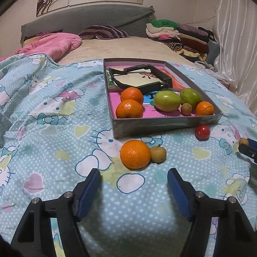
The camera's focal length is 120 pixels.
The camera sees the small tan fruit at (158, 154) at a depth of 15.0 cm.
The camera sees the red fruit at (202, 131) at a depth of 18.2 cm.
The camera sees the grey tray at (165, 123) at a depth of 17.8 cm.
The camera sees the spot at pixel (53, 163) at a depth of 12.1 cm.
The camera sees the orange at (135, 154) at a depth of 13.7 cm.
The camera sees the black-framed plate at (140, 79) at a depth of 29.1 cm.
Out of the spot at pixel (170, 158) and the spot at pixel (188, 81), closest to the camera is the spot at pixel (170, 158).
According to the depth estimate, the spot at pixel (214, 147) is 17.1 cm from the camera.
